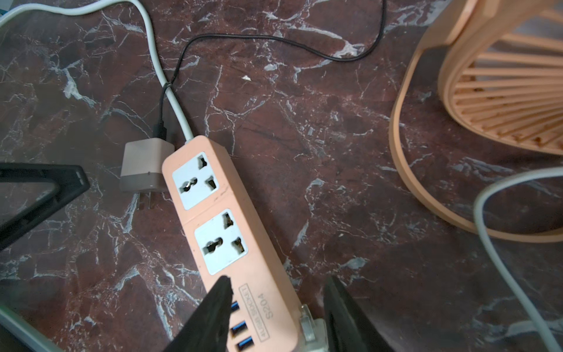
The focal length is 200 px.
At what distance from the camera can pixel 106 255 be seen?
8.08 inches

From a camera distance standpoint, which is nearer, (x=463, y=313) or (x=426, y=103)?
(x=463, y=313)

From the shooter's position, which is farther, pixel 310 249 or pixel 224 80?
pixel 224 80

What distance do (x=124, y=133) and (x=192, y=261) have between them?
15.9 cm

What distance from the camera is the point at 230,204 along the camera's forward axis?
0.149 m

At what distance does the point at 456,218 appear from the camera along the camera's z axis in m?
0.129

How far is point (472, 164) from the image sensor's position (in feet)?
0.467

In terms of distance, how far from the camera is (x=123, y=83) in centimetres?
24.0

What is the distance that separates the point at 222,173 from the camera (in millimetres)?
155

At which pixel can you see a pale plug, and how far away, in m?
(308, 324), 0.136 m

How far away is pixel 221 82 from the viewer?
0.206 m

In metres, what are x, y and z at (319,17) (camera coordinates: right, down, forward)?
(0.042, -0.140, 0.191)

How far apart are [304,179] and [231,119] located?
92 millimetres

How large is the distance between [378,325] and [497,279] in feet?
0.267

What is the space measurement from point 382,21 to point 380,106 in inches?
2.87

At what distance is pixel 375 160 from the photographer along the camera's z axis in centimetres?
15.8

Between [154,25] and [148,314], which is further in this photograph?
[154,25]

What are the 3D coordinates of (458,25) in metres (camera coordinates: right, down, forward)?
(0.075, -0.056, 0.081)
